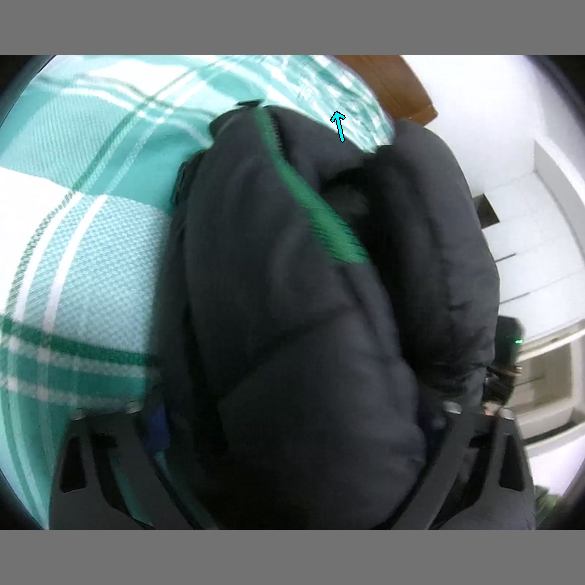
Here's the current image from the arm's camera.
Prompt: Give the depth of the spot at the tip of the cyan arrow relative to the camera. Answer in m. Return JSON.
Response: {"value_m": 0.455}

